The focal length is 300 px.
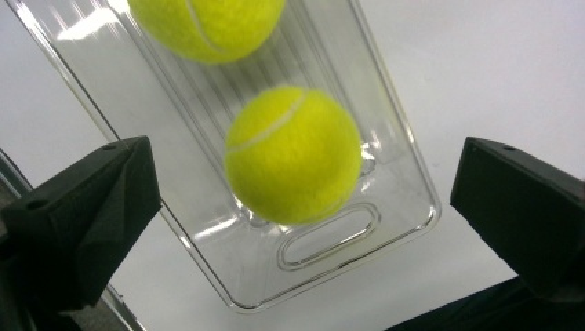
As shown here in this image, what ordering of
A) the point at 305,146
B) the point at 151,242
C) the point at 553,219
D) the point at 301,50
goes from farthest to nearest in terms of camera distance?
the point at 151,242, the point at 301,50, the point at 305,146, the point at 553,219

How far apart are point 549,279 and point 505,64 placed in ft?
0.517

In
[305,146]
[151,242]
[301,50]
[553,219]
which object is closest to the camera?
[553,219]

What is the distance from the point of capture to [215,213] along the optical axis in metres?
0.192

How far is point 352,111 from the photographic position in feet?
0.588

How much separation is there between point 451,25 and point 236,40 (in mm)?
126

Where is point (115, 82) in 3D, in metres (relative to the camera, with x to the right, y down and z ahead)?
(-0.098, -0.046, 0.166)

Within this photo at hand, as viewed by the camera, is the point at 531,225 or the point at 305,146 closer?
the point at 531,225

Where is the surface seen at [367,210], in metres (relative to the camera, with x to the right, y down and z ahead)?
(0.051, 0.030, 0.198)

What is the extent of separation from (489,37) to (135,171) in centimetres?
19.7

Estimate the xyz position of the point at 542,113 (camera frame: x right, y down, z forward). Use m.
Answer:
(0.159, -0.032, 0.187)

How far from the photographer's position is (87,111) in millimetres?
170

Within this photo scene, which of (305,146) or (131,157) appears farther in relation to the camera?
(305,146)

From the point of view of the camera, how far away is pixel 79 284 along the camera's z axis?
0.191ft

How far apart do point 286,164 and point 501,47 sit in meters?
0.152

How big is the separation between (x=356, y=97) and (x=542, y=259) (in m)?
0.128

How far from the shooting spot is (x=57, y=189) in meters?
0.057

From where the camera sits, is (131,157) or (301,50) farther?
(301,50)

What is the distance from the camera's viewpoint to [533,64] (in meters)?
0.178

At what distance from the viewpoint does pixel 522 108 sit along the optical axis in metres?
0.185

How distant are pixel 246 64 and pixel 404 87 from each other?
0.094 m

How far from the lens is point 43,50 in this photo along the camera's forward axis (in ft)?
0.523

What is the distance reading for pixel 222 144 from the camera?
179mm
